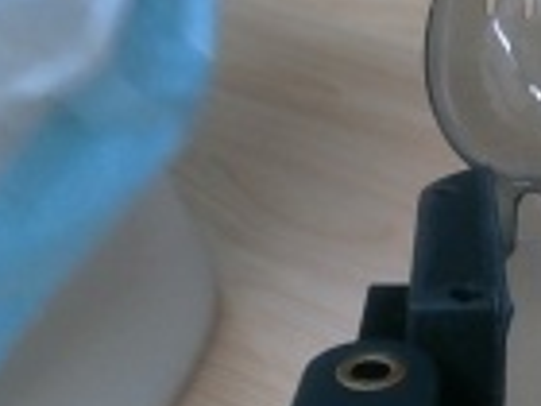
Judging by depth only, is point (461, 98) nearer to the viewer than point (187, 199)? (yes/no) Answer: yes
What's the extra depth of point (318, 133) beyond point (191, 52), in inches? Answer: 7.0
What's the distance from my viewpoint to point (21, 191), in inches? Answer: 7.3
